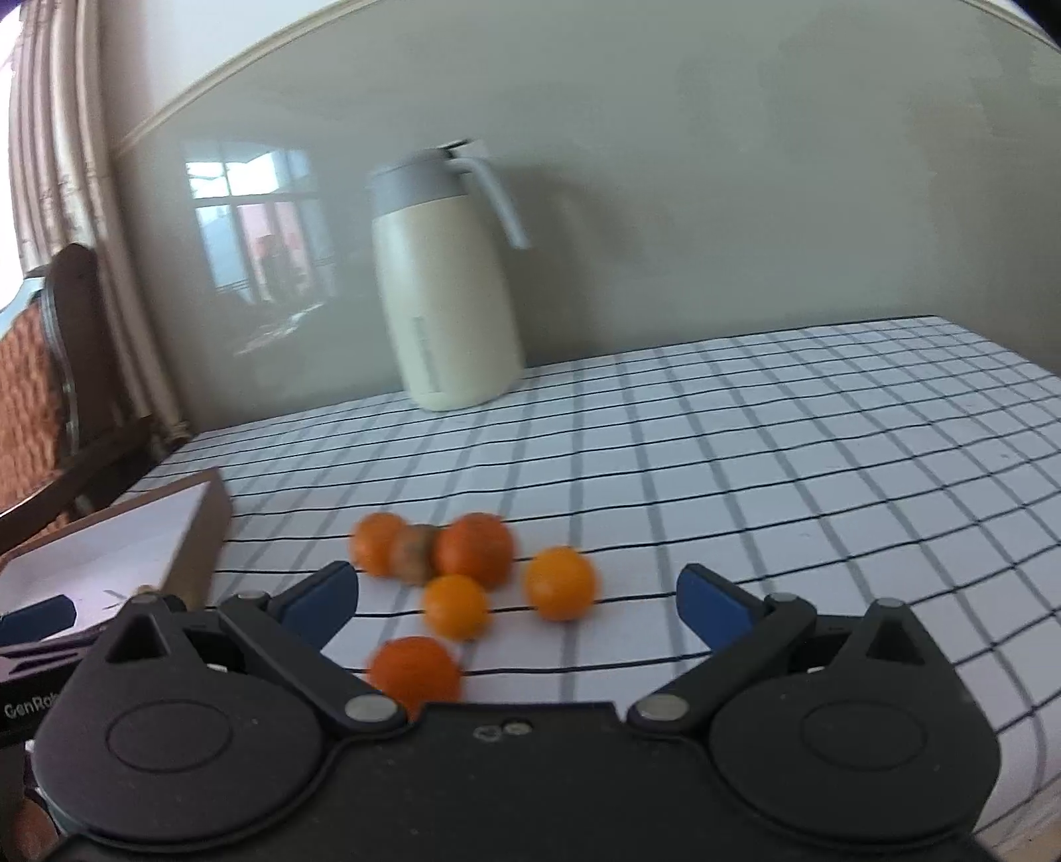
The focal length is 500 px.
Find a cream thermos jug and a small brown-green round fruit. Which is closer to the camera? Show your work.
Cream thermos jug: at (447, 306), depth ≈ 46.7 cm
Small brown-green round fruit: at (414, 543), depth ≈ 25.5 cm
Depths: 25.5 < 46.7
Closer to the camera: small brown-green round fruit
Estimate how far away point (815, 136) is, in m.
0.439
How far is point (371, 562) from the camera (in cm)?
26.9
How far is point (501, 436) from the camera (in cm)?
43.0
